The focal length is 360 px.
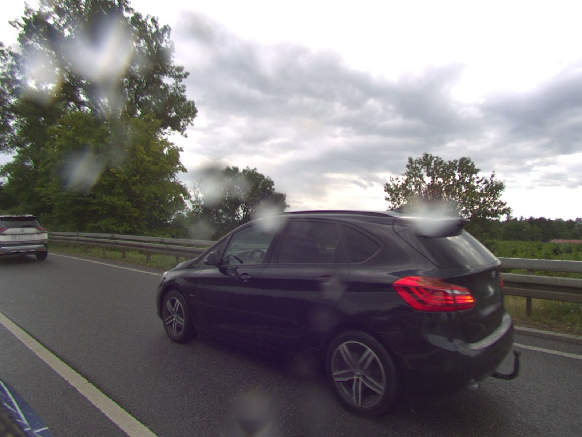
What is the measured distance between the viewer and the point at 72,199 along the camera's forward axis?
895 inches

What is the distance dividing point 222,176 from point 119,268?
99.0 ft

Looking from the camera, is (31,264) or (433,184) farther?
(433,184)

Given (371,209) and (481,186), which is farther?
(481,186)

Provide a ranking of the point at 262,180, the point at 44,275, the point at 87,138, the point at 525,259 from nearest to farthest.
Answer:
the point at 525,259
the point at 44,275
the point at 87,138
the point at 262,180

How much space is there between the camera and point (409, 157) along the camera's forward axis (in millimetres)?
28575

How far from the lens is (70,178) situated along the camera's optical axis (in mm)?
23168

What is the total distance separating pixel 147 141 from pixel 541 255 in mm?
25480

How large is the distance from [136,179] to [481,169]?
2225cm

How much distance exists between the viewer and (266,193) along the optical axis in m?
41.4

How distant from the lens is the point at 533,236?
6.68 feet

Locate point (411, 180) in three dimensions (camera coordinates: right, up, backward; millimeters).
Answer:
(9364, 2845, -28022)

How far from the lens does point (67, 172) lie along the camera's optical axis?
24.1 m

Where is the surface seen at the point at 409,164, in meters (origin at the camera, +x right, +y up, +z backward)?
(9.76, 4.31, -29.66)

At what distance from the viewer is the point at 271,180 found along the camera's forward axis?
1708 inches

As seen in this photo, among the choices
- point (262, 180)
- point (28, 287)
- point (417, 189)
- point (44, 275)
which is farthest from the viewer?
point (262, 180)

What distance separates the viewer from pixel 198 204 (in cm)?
4826

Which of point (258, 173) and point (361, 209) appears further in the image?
point (258, 173)

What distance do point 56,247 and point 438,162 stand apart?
2537cm

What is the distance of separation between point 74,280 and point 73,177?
1630cm

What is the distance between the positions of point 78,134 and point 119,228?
6.99 m

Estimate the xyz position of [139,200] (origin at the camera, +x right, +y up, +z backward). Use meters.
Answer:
(-9.62, 1.10, -23.36)

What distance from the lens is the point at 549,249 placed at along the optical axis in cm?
205
